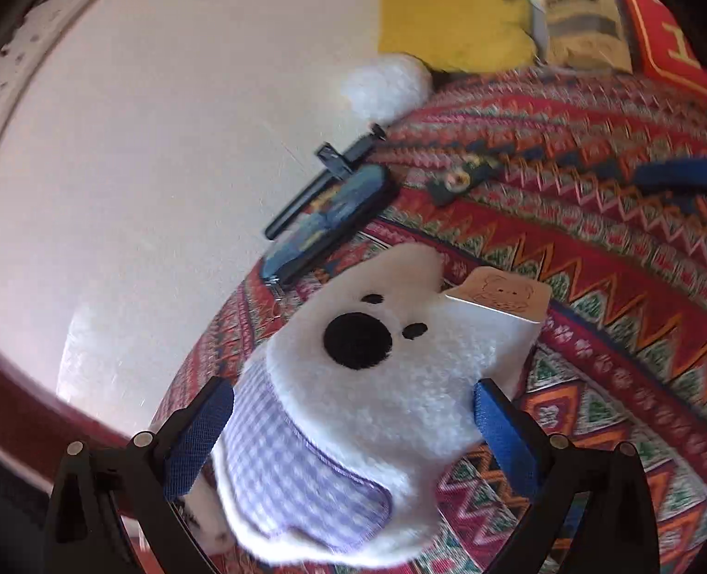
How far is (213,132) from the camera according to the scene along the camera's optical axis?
39.9cm

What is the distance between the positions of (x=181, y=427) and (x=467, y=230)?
0.854 ft

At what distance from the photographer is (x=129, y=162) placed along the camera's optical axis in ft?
1.149

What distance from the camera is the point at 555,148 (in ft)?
0.718

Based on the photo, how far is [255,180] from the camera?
467mm

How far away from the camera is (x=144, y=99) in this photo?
312 millimetres

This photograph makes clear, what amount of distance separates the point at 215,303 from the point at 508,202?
53.1cm

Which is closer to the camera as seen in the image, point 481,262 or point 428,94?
point 481,262

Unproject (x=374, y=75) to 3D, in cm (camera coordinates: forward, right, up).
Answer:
(43.1, 4.1, 40.3)

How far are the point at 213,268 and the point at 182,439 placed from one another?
492 millimetres

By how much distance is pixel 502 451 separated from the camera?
2.93 inches

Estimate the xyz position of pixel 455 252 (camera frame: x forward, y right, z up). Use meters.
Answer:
(0.246, 0.092, 0.032)

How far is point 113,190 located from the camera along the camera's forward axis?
0.356 m

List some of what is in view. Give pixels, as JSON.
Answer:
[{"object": "white plush bear slipper", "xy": [375, 377]}, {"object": "cardboard tag", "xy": [500, 296]}]

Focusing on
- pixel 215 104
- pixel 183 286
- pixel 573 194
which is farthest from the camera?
pixel 183 286

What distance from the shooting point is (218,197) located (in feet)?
1.485

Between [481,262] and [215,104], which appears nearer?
[481,262]

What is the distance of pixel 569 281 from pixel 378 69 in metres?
0.510
